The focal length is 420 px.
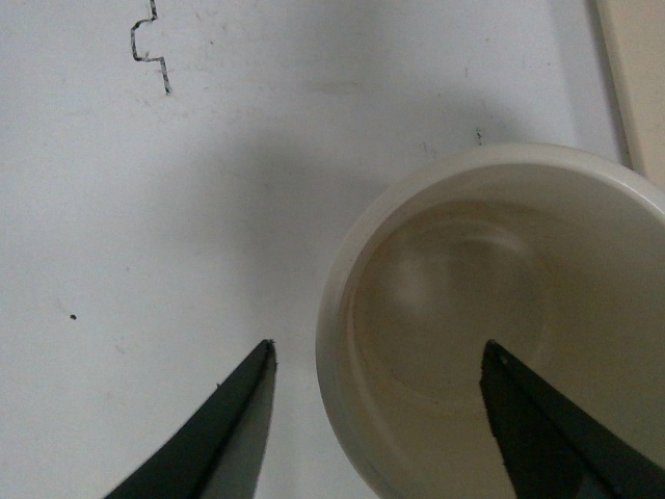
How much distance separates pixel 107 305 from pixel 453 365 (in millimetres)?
151

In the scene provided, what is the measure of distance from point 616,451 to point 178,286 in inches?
6.33

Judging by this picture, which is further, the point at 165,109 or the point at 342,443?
the point at 165,109

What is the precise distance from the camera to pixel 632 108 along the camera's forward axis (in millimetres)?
172

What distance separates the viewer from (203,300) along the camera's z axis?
17.9cm

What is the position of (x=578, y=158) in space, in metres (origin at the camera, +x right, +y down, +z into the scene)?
(0.055, -0.022, 0.092)

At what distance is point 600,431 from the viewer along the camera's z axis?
7.1cm

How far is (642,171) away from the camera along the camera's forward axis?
0.561 feet

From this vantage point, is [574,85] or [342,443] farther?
[574,85]

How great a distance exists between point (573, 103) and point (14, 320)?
0.864 feet

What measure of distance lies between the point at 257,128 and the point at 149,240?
0.225 feet

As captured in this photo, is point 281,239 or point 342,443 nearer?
point 342,443

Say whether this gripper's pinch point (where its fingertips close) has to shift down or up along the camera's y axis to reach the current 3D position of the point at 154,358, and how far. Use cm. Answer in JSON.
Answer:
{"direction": "down", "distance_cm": 2.3}

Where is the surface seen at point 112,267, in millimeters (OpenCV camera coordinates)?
(-97, 5, 182)

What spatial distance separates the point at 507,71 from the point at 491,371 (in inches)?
5.58

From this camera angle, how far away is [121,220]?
183 mm

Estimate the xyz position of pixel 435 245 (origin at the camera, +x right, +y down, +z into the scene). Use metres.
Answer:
(0.043, -0.004, 0.172)

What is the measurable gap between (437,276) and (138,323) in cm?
13.0

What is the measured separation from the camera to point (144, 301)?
180mm

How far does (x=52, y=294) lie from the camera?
183 millimetres

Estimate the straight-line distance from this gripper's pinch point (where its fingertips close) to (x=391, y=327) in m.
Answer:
0.071

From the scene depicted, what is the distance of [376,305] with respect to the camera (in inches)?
6.74

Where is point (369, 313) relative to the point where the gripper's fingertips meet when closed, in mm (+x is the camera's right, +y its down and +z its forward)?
(6, 2, 69)

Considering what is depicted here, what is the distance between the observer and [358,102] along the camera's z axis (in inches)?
7.13

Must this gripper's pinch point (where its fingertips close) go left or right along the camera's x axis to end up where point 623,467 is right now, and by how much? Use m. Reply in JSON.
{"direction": "right", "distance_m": 0.036}
